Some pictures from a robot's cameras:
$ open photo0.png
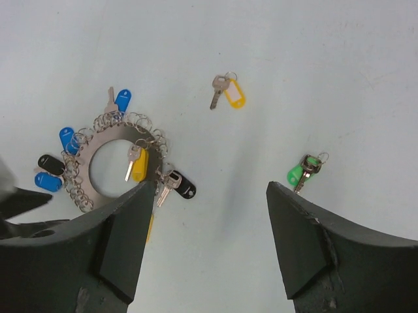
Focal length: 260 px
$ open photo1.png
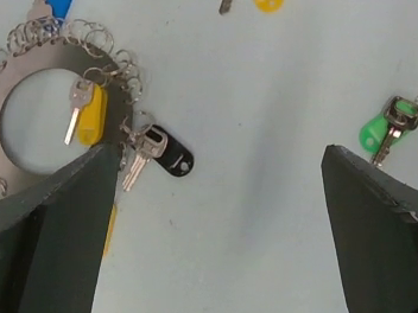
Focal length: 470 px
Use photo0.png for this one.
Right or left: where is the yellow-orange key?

Left.

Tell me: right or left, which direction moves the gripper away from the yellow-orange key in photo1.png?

Right.

